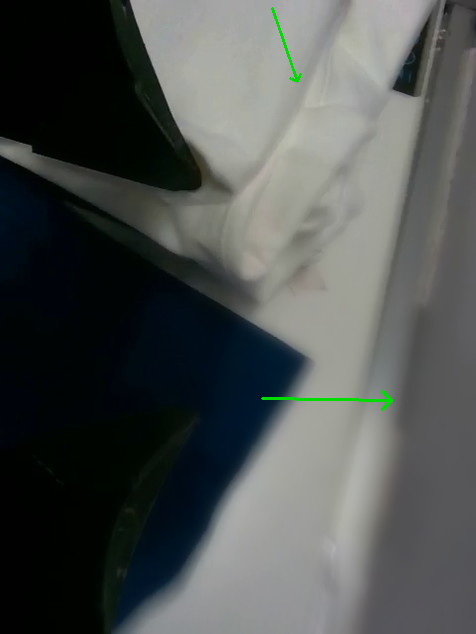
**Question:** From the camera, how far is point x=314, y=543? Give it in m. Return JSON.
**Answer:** {"answer_m": 0.176}

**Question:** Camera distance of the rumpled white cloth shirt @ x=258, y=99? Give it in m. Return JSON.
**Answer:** {"answer_m": 0.163}

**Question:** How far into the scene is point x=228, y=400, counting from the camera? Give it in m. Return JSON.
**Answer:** {"answer_m": 0.187}

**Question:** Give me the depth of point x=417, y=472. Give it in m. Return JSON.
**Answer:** {"answer_m": 0.190}

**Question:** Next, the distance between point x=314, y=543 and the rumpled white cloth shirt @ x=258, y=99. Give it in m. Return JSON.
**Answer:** {"answer_m": 0.198}

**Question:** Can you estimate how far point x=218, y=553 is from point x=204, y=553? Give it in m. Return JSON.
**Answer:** {"answer_m": 0.006}

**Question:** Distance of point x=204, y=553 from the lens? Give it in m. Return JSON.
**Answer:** {"answer_m": 0.171}

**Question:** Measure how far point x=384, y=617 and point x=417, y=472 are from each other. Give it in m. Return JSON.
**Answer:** {"answer_m": 0.064}

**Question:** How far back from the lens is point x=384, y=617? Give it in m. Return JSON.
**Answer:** {"answer_m": 0.170}

